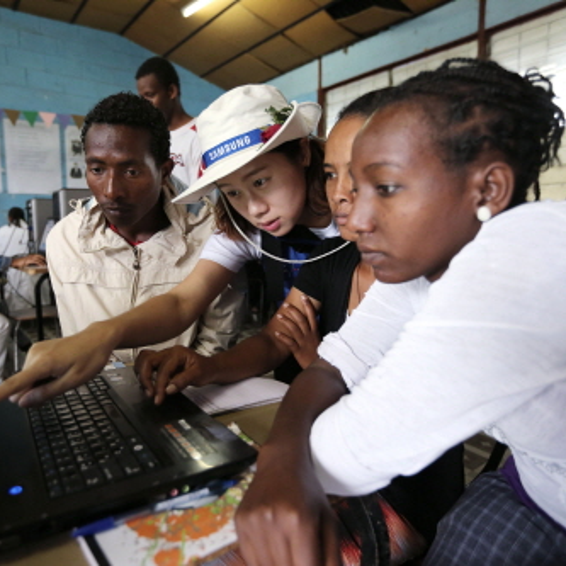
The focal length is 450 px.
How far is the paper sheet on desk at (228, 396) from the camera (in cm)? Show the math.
Edges: (190, 400), (288, 386)
True span ~ 17.9 cm
Apparent span = sqrt((288 - 190)**2 + (400 - 386)**2) = 99 px
Distance from the camera = focal length * true span / apparent span = 450 * 17.9 / 99 = 81.4 cm
